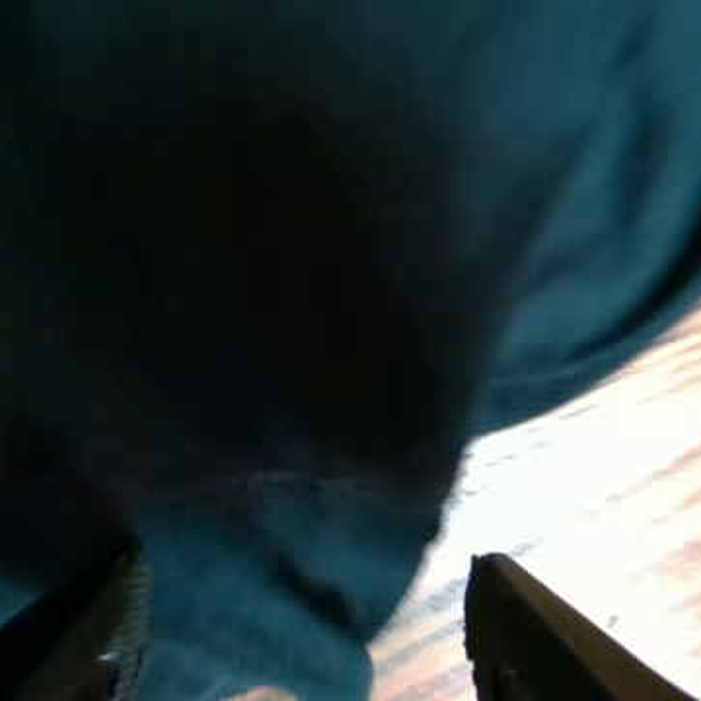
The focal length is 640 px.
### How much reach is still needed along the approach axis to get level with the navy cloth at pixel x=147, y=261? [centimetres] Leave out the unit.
1.9

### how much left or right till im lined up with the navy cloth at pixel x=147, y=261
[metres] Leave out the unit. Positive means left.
+0.023

